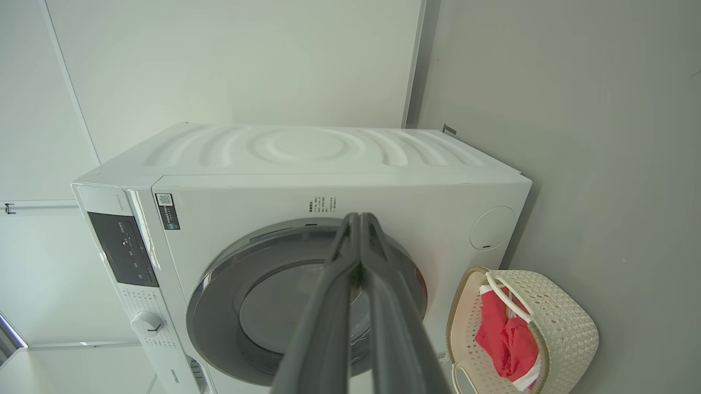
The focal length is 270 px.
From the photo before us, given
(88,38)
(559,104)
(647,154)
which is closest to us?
(647,154)

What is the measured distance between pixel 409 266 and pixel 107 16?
1.092 metres

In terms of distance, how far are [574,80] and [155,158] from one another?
772 millimetres

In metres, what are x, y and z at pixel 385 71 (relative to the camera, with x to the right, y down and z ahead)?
(0.122, -0.488, 0.922)

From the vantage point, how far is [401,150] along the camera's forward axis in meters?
0.641

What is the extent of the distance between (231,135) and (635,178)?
794 mm

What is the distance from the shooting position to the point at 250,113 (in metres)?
0.935

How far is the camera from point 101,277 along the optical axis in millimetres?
1100

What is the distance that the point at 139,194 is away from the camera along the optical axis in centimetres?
39.4

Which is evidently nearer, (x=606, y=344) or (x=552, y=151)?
(x=606, y=344)

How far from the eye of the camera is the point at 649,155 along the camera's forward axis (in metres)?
0.371

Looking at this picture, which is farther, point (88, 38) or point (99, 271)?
point (99, 271)

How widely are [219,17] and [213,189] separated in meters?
0.692

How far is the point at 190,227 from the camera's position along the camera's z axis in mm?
429

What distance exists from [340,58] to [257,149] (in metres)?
0.511

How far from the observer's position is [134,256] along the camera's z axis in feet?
1.449

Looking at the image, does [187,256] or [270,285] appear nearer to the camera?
[187,256]

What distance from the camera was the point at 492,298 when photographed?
1.740 feet

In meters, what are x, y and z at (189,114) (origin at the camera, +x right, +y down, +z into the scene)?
(-0.547, -0.338, 0.911)

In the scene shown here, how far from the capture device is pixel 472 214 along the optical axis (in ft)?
1.635

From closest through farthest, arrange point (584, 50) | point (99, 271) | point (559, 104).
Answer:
1. point (584, 50)
2. point (559, 104)
3. point (99, 271)

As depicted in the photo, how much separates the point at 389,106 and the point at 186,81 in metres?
0.684

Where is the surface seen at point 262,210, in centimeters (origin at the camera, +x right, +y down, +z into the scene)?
(-14.5, -0.6, 44.6)
